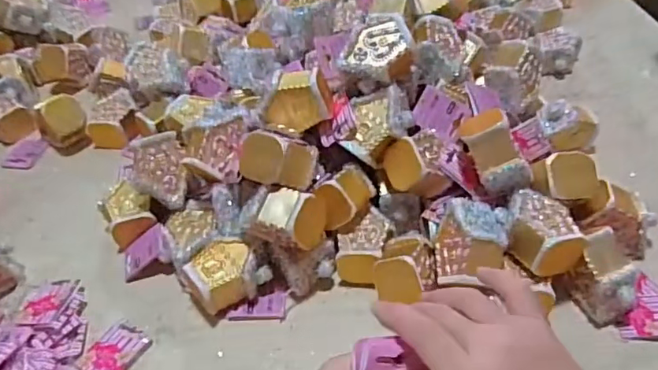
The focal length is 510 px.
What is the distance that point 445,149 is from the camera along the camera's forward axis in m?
0.55

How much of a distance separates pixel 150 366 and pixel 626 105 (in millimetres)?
707

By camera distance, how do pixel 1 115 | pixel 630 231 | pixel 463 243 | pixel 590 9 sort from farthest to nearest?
pixel 590 9
pixel 1 115
pixel 630 231
pixel 463 243

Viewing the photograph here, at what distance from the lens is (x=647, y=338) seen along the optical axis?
0.47m

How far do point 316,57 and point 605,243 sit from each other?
355 mm

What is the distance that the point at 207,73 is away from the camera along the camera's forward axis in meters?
0.73

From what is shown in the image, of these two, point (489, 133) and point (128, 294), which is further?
point (128, 294)

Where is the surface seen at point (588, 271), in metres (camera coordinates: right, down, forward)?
(0.244, 0.081, 0.475)

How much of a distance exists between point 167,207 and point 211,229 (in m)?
0.07

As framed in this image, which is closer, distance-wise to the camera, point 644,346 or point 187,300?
point 644,346

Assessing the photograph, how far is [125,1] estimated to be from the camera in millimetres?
1062

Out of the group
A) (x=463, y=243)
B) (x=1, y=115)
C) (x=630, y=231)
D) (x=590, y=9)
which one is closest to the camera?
(x=463, y=243)

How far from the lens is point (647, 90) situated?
0.75 m

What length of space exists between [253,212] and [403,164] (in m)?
0.16

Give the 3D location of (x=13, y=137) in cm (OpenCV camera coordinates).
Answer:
(-45.5, -6.9, 75.9)

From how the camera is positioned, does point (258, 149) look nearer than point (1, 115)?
Yes

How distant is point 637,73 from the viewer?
0.77 meters

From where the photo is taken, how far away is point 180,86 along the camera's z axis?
2.267 ft

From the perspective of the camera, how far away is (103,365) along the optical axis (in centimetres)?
50.1

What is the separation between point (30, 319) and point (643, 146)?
744mm

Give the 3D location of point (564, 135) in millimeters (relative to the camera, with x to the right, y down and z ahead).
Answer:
(295, -62, 629)

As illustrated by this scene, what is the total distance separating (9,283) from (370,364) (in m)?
0.46

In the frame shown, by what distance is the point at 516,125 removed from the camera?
0.60 metres
